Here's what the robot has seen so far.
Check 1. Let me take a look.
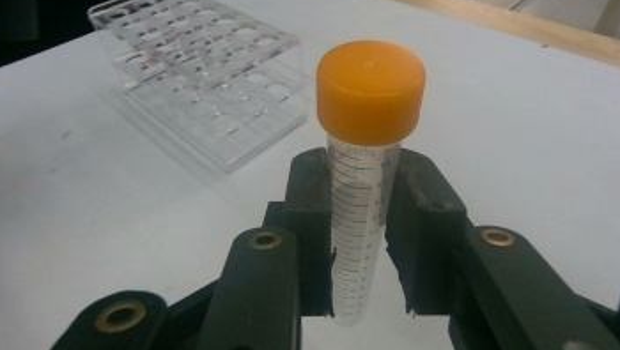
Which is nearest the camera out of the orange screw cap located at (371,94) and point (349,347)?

The orange screw cap located at (371,94)

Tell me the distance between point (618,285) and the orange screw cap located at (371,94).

8.7 in

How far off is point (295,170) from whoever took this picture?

3.7 in

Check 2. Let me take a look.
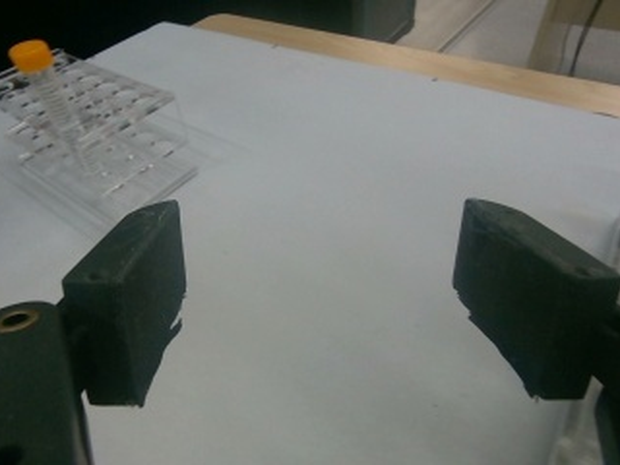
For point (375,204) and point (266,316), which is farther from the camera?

Point (375,204)

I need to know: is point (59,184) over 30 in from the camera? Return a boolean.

False

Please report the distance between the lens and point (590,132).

13.7 in

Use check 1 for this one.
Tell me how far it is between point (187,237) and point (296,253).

7.5 in

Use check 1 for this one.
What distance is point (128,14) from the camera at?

12.0 in

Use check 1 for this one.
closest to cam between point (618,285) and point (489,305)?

Point (489,305)

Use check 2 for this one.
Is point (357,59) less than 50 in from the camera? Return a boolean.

True

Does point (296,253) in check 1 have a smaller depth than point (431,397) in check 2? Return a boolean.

True

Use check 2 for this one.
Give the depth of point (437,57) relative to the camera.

19.8 in

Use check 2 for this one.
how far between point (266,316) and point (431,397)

3.9 in

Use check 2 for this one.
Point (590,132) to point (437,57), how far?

8.4 in

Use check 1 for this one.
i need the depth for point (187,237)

9.6 in

